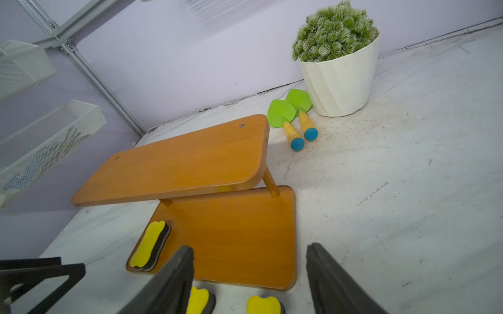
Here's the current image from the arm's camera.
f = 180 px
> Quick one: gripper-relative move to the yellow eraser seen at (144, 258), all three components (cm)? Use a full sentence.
The hand-frame displacement from the fingertips to the yellow eraser seen at (144, 258) is 17 centimeters to the left, 18 centimeters down and 12 centimeters forward.
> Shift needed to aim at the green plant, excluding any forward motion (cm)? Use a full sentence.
The in-plane displacement between the gripper axis and the green plant amounts to 14 centimeters to the right and 13 centimeters up.
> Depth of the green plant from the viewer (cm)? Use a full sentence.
The green plant is at a depth of 29 centimeters.
